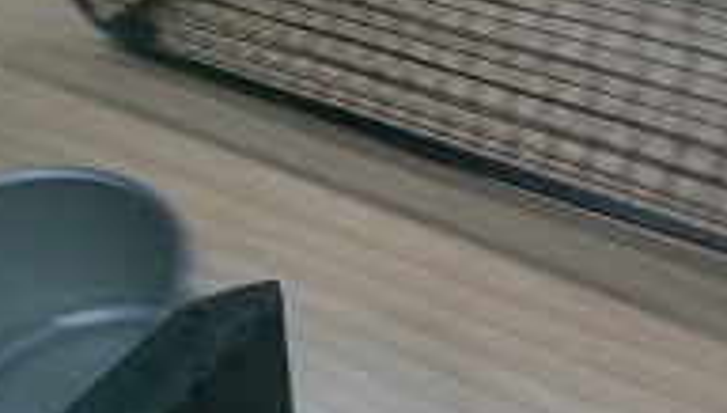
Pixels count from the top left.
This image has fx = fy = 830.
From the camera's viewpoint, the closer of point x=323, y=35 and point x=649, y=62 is point x=649, y=62.
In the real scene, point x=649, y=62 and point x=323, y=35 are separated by 13.5 cm, point to point.
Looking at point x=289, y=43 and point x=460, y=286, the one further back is point x=289, y=43.
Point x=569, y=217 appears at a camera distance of 25.7 cm.
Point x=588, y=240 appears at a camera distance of 24.9 cm.
